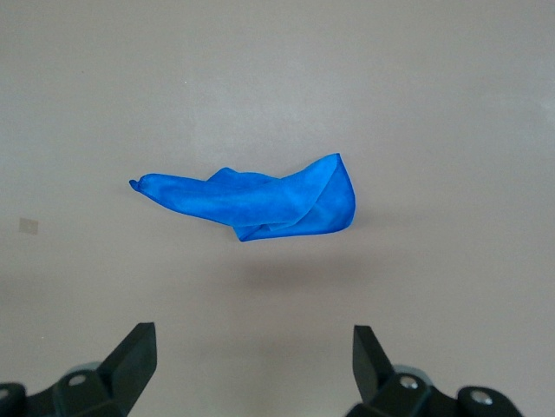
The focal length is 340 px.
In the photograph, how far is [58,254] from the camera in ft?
1.80

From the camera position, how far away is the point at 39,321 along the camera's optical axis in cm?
56.4

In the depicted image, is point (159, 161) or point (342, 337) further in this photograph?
point (342, 337)

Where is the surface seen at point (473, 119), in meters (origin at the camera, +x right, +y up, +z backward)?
(0.304, 0.142, -0.523)

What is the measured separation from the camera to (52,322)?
0.56 meters

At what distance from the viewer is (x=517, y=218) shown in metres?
0.55

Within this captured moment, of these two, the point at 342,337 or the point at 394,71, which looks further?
the point at 342,337

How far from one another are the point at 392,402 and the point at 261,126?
0.47 meters

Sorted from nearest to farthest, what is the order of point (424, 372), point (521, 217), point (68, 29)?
1. point (68, 29)
2. point (521, 217)
3. point (424, 372)

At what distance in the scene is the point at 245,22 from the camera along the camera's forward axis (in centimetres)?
50.0

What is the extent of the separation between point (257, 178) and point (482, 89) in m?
0.38

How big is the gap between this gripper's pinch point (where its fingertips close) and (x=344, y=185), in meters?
0.40

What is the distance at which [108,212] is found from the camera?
0.54 m

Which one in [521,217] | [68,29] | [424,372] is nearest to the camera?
[68,29]

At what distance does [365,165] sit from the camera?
0.53m

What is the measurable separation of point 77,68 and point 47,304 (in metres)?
0.39

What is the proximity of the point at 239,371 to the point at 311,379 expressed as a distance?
12.6 cm

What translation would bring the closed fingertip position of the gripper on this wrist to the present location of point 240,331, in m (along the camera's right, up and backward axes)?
(-0.056, -0.147, -0.406)

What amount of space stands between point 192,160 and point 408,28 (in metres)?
0.39

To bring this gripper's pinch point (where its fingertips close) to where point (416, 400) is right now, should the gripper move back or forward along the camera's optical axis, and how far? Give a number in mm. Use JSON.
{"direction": "back", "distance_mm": 68}

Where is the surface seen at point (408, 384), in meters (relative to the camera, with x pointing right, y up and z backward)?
(0.040, -0.054, -0.102)

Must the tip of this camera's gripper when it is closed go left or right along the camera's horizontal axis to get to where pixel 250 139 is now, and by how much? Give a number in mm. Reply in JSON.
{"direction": "left", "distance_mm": 36}

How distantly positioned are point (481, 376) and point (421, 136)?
432mm

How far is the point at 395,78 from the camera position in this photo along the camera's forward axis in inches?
20.23

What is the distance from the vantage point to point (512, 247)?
1.813 ft

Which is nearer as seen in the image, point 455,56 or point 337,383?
point 455,56

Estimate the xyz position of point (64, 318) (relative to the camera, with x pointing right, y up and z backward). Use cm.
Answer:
(-36.5, -18.4, -56.3)
